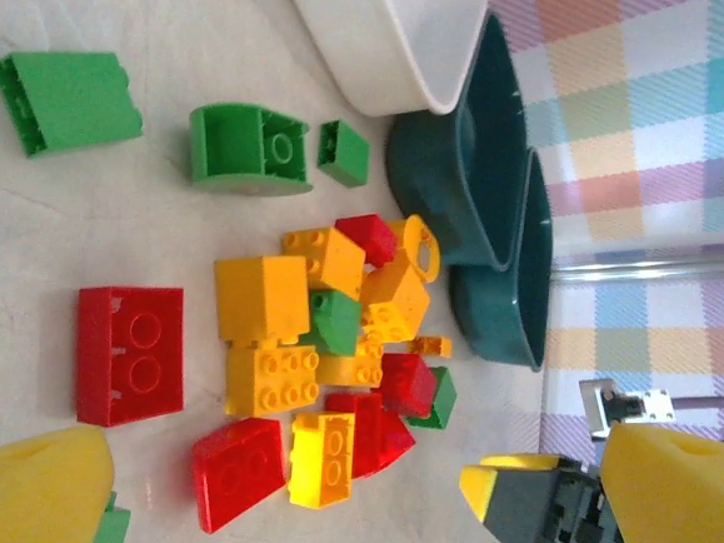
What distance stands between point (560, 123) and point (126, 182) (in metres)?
0.685

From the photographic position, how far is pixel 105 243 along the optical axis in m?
0.188

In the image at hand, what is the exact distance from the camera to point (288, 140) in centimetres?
22.4

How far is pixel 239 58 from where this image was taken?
0.847 ft

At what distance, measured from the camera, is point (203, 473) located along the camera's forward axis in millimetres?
195

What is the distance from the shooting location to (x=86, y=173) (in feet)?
0.602

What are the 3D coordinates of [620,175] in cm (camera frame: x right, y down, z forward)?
(41.6, -15.4, 79.1)

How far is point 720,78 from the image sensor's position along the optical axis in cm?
62.6

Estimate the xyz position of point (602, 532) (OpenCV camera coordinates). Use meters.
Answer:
(0.141, 0.153, 0.290)

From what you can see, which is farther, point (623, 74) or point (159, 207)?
point (623, 74)

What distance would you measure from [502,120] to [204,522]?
0.502 meters

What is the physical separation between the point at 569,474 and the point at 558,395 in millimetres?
655

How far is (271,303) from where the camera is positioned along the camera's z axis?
0.223 m

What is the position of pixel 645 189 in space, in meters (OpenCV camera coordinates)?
(0.463, -0.134, 0.803)

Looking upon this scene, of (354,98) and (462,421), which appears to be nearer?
(354,98)

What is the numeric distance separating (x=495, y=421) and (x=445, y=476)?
0.167m

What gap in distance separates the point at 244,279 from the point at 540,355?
1.412 ft

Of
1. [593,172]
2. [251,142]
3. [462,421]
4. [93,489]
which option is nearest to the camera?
[93,489]

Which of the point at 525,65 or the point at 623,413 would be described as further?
the point at 525,65

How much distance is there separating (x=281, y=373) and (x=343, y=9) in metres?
0.212

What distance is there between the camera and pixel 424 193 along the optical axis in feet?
1.247

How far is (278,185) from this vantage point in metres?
0.224

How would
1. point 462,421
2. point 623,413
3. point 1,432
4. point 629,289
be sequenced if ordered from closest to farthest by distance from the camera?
1. point 1,432
2. point 623,413
3. point 462,421
4. point 629,289
